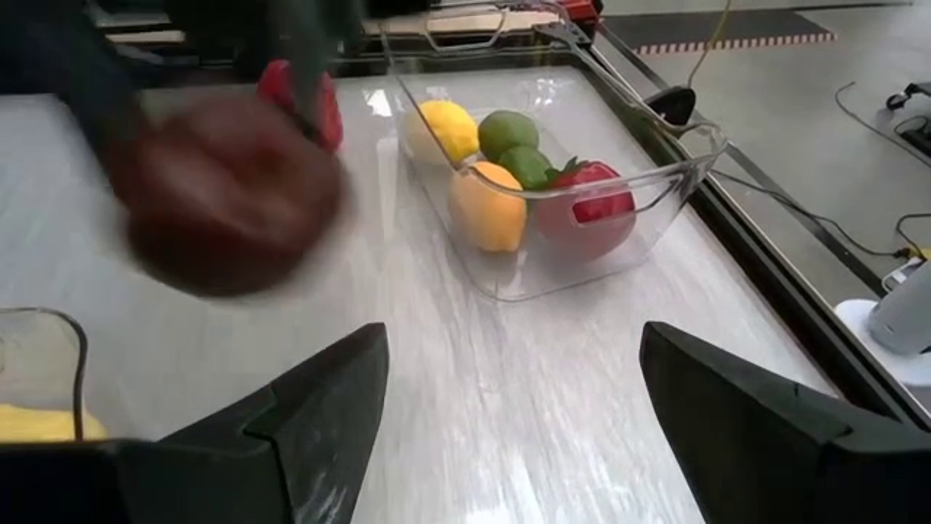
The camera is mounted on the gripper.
Centering the tool tip on the red tomato-like fruit @ column 586, row 223 calls for a sideways translation of 62 millimetres right.
Depth-wise, along the approach, the green round fruit @ column 505, row 128 lies in front of the fingers by 322 millimetres.
In the gripper's forward direction, the gap from the tips to the red tomato-like fruit @ column 586, row 223 measures 186 millimetres.
